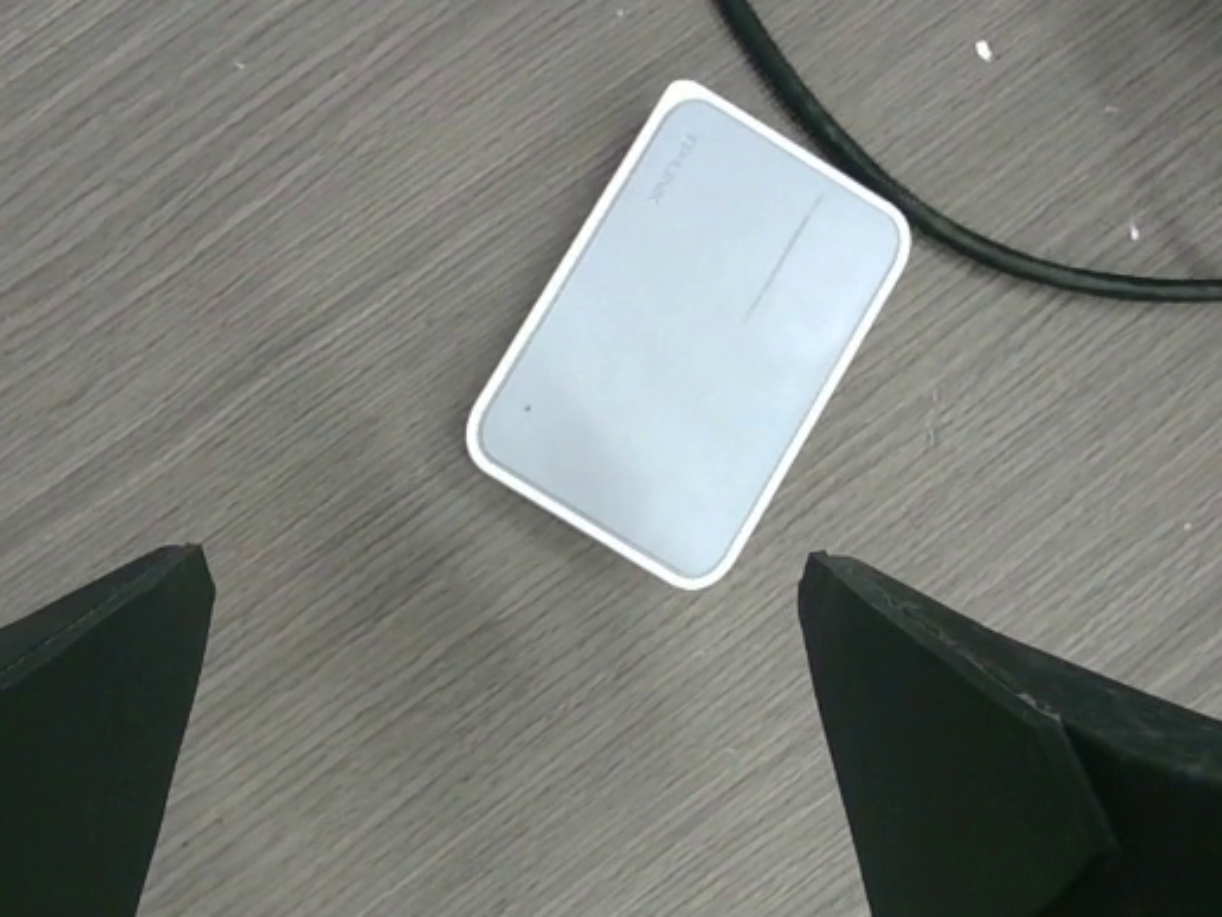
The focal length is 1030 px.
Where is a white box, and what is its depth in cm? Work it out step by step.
Pixel: (687, 335)
Endpoints: (578, 527), (802, 151)
Apparent span = sqrt((802 - 578)^2 + (527 - 151)^2) = 438 px
Actual span ≈ 10.2 cm
Depth = focal length * actual span / apparent span = 1030 * 10.2 / 438 = 24.0 cm
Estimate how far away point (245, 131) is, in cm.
25.3
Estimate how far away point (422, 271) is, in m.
0.254
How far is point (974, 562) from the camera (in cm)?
26.0
